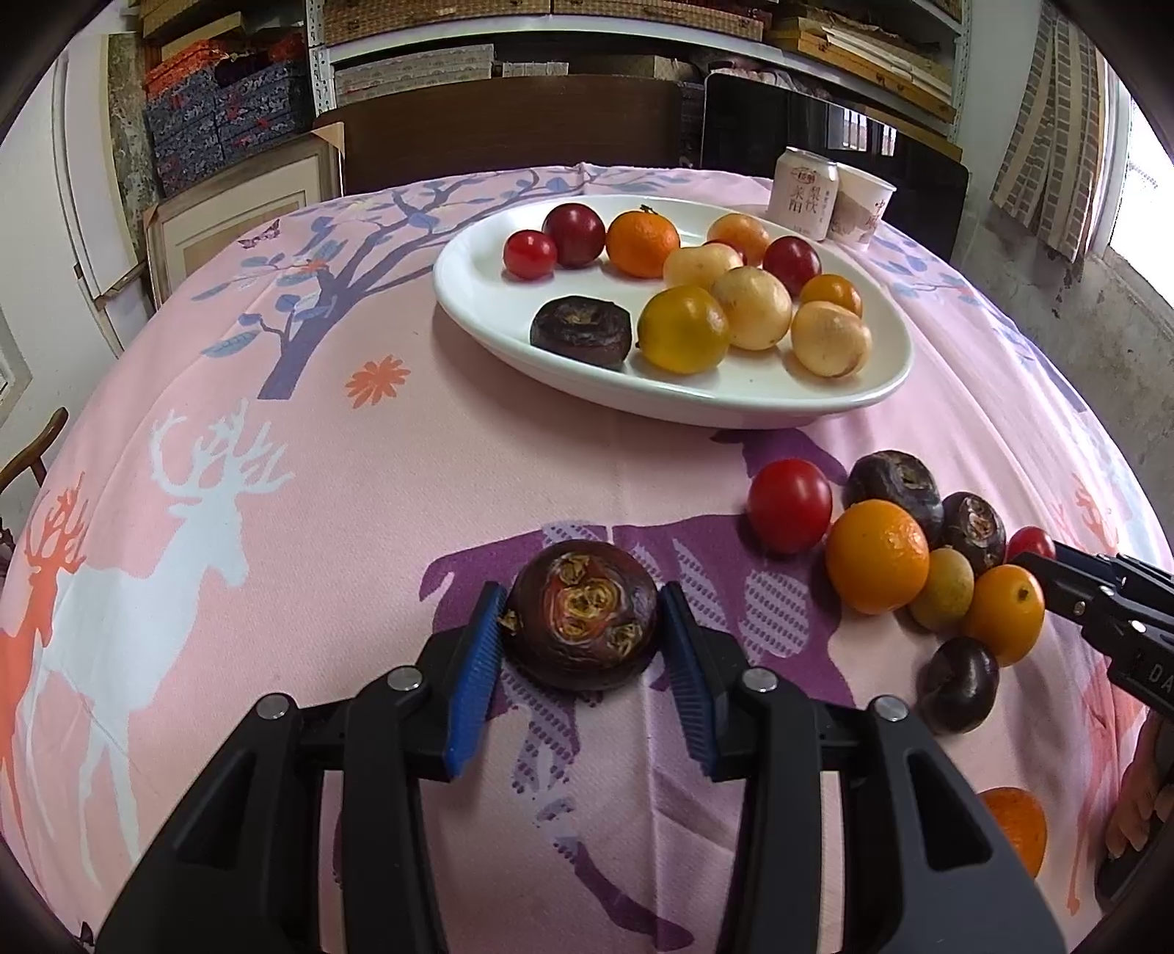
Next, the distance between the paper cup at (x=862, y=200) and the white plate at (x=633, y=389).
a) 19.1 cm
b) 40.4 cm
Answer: b
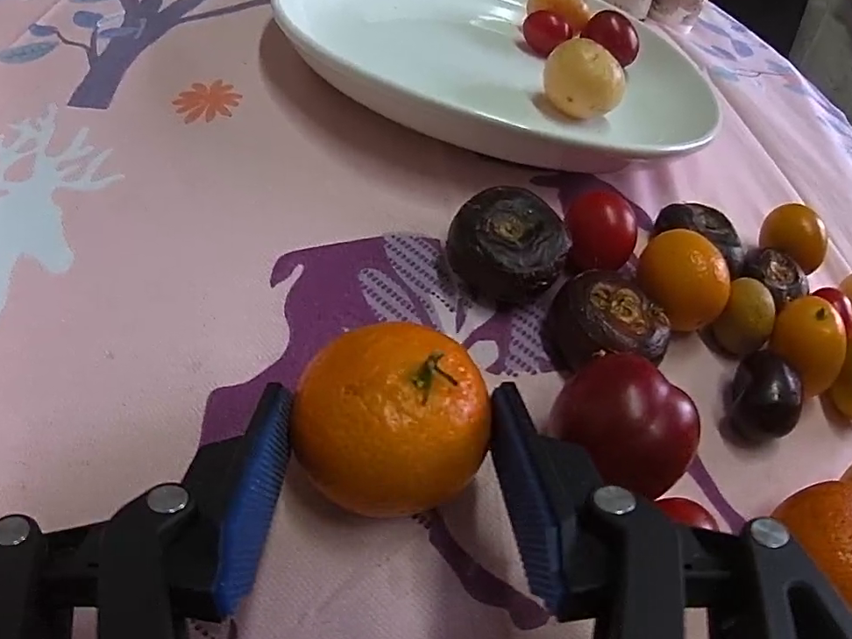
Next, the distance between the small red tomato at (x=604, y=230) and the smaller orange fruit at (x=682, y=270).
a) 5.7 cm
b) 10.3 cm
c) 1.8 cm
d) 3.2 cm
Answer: d
